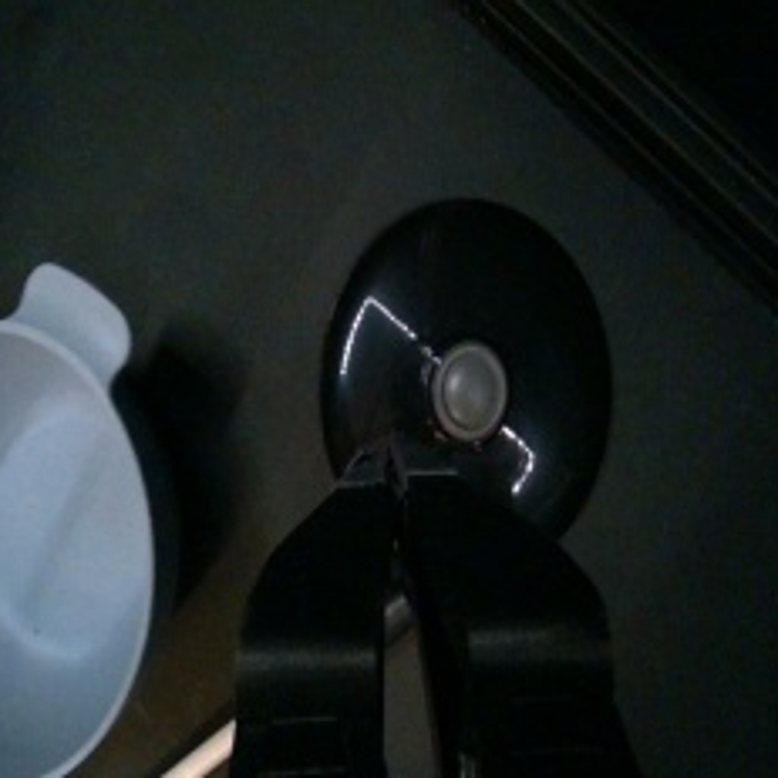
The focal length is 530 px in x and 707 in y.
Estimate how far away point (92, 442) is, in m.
0.216
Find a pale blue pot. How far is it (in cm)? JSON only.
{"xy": [21, 543], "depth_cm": 21.8}
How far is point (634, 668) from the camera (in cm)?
21.1
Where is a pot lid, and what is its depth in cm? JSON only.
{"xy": [473, 382], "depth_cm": 19.9}
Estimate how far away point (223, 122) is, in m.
0.223
